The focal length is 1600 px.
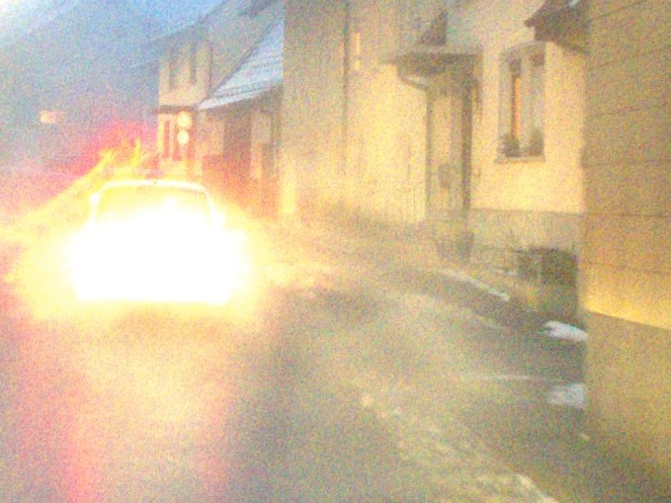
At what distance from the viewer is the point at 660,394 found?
820 centimetres

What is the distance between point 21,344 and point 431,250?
1435 cm

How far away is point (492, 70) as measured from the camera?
1055 inches

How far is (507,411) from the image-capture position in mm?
10148

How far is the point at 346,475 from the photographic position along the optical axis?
8380 mm

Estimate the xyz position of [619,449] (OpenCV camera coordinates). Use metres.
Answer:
(1.48, 0.99, 8.69)

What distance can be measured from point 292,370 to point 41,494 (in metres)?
5.17

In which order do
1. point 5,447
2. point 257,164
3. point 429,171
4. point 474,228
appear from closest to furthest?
point 5,447
point 474,228
point 429,171
point 257,164

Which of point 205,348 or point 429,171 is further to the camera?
point 429,171

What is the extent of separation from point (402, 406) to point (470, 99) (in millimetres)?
18822

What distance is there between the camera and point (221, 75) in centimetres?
5646

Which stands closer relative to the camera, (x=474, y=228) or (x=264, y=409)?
(x=264, y=409)

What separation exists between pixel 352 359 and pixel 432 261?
14.2 m

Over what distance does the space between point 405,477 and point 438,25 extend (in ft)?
72.8

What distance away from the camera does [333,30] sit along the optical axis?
39.5 m

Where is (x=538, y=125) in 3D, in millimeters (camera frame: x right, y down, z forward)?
(3099, -1871, 25035)

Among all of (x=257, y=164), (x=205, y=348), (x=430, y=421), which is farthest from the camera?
(x=257, y=164)

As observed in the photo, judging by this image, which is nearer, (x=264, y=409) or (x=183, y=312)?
(x=264, y=409)

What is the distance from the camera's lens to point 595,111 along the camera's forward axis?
902 cm

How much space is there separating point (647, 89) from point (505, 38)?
18.0 metres

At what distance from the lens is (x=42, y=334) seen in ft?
48.9

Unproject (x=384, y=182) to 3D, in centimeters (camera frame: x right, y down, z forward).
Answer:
(104, -139, 3408)

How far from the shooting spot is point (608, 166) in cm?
906
